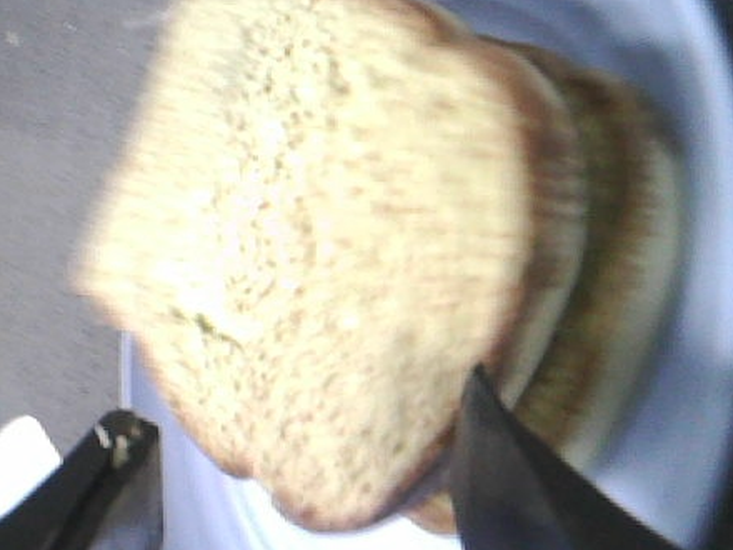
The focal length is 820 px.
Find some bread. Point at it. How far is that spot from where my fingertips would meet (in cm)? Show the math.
Where the fingertips would meet: at (305, 467), depth ≈ 11.7 cm
Bread: at (340, 210), depth ≈ 15.8 cm
Ahead = object depth - fingertip depth = 15.8 - 11.7 = 4.1 cm
Right of the fingertips ≈ 0.8 cm
Down from the fingertips ≈ -3.8 cm
Distance = sqrt(ahead^2 + right^2 + down^2) = sqrt(4.1^2 + 0.8^2 + (-3.8)^2) = 5.6 cm
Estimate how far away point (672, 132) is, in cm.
14.5
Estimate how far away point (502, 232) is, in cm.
13.1
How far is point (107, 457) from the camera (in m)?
0.097
